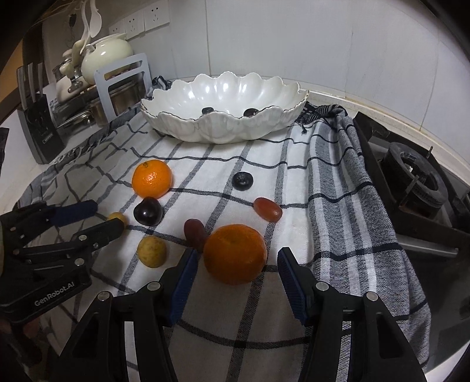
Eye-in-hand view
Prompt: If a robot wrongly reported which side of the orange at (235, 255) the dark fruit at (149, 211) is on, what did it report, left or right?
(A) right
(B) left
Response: A

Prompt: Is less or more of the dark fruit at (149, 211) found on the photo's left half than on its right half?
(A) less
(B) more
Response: B

